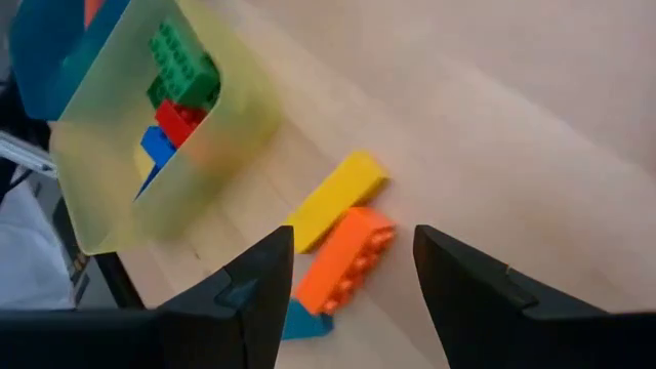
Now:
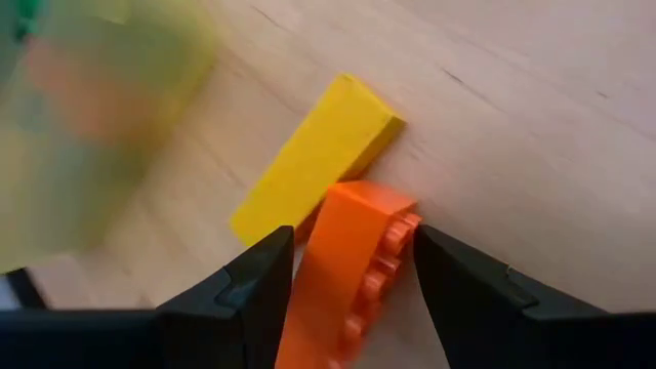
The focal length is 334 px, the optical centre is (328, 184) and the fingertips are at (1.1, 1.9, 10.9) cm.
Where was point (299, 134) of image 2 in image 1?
[330, 180]
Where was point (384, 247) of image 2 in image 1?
[369, 246]
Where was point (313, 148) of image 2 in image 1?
[336, 189]
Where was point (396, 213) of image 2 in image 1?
[378, 228]
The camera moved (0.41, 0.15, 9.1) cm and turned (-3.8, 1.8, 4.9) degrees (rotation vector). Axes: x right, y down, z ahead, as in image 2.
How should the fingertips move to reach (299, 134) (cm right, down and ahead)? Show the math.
Same point in image 1: (330, 180)
Lens distortion: small
Corrected for the turn = (330, 180) rotated by (3.8, -1.8, -4.9) degrees = (318, 158)
Parallax in y = 158 - 134 = 24 px
Pixels from centre = 158 - 184 = -26 px
Depth = (focal length · move down - pixels from centre · move ahead) / parallax = (334 · 0.15 - (-26) · 9.1) / 24 = (50.1 - (-236.6)) / 24 = 286.7 / 24 = 11.9 cm
Right of the camera = (x - centre x) · depth / focal length = (299 - 328) · 11.9 / 334 = -1.0 cm
Down from the camera = (y - centre y) · depth / focal length = (134 - 184) · 11.9 / 334 = -1.8 cm
Offset = (right, down, depth) - fingertips = (-1.0, -1.8, 11.9) - (1.1, 1.9, 10.9) = (-2.1, -3.7, 1.0) cm
Between the fingers? no
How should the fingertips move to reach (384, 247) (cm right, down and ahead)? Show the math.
Same point in image 1: (369, 246)
Lens distortion: small
Corrected for the turn = (369, 246) rotated by (3.8, -1.8, -4.9) degrees = (362, 220)
Parallax in y = 220 - 247 = -27 px
Pixels from centre = 220 - 184 = 36 px
Depth = (focal length · move down - pixels from centre · move ahead) / parallax = (334 · 0.15 - 36 · 9.1) / (-27) = (50.1 - 327.6) / (-27) = -277.5 / (-27) = 10.3 cm
Right of the camera = (x - centre x) · depth / focal length = (384 - 328) · 10.3 / 334 = 1.7 cm
Down from the camera = (y - centre y) · depth / focal length = (247 - 184) · 10.3 / 334 = 1.9 cm
Offset = (right, down, depth) - fingertips = (1.7, 1.9, 10.3) - (1.1, 1.9, 10.9) = (0.6, 0.0, -0.6) cm
Between the fingers? yes
